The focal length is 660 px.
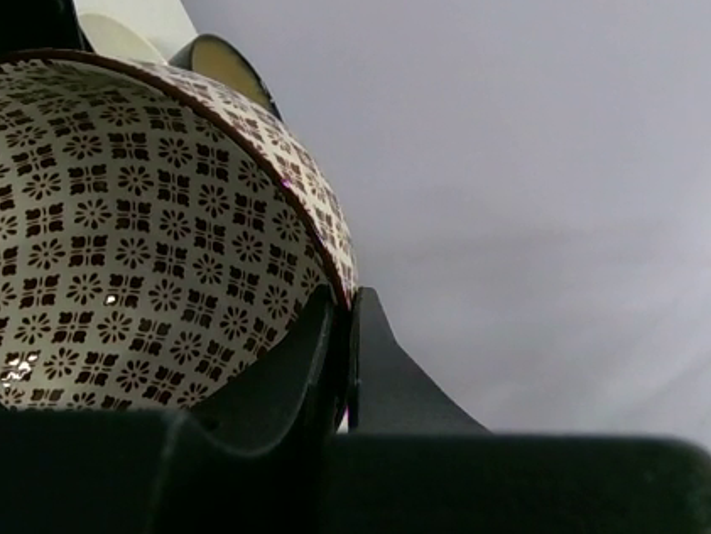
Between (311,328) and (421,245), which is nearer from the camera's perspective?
(311,328)

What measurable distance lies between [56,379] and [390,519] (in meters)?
0.173

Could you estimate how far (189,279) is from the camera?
0.615 ft

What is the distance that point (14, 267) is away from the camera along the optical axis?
0.179 metres

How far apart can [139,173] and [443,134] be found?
0.500 m

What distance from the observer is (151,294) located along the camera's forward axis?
191 millimetres

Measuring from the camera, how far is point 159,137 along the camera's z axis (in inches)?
6.57

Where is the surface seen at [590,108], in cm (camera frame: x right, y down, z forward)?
(22.0, -14.8, 60.3)

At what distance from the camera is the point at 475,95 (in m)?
0.621

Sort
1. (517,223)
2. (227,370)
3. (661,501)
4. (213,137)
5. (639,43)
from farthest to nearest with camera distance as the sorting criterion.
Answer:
(517,223) → (639,43) → (227,370) → (213,137) → (661,501)

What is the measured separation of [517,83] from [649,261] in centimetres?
22.1

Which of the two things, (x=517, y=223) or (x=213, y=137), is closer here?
(x=213, y=137)

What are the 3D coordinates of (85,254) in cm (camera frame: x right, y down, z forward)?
(-7.5, -0.4, 18.4)

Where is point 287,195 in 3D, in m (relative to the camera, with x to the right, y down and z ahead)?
(-0.013, -0.014, 0.127)

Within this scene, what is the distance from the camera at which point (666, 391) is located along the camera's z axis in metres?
0.700

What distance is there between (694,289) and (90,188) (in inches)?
24.69

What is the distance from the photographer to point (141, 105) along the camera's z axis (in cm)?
15.9

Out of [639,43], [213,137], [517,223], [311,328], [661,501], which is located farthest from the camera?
[517,223]

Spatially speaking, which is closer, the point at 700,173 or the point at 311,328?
the point at 311,328

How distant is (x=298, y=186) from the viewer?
0.429ft

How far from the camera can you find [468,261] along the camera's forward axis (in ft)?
2.257

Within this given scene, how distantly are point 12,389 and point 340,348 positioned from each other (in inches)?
4.52

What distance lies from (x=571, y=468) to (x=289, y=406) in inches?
2.13
